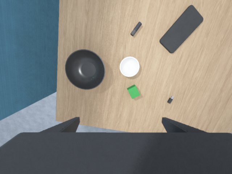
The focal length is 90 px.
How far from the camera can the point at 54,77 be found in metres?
0.747

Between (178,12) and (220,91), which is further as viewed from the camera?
(220,91)

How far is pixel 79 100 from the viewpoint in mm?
434

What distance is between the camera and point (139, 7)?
0.344 meters

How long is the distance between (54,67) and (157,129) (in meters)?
0.814

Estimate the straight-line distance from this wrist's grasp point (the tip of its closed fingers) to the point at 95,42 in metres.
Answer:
0.343

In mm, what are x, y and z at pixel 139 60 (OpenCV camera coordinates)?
(97, -110, 391)

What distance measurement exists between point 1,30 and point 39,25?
0.693 feet

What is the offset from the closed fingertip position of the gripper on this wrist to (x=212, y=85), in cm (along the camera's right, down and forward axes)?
(42.7, -4.9, 30.2)

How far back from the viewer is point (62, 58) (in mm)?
386

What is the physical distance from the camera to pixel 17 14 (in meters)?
0.407

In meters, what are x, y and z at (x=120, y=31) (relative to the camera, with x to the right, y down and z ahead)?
(0.017, -0.214, 0.363)

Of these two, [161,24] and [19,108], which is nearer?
[161,24]

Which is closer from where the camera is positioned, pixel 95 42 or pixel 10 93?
pixel 95 42

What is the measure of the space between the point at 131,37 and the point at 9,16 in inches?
19.63

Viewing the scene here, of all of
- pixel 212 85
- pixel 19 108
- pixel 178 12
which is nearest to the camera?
pixel 178 12

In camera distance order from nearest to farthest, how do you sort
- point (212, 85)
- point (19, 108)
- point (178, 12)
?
point (178, 12) → point (212, 85) → point (19, 108)

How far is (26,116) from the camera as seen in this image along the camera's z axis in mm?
1208

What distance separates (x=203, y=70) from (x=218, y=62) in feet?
0.202

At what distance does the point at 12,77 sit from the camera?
0.433m

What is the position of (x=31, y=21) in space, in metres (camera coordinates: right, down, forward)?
(-0.426, -0.328, 0.475)

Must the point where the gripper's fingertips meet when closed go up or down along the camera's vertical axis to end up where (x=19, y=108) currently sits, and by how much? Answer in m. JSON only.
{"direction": "down", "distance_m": 0.074}

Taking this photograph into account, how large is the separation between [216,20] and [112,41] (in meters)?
0.399

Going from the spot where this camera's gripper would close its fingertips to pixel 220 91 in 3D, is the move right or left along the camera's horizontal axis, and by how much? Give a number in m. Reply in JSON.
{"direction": "right", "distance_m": 0.471}

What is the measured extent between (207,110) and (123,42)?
507mm

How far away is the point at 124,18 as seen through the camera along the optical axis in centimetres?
35.2

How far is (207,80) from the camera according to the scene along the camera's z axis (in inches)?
16.42
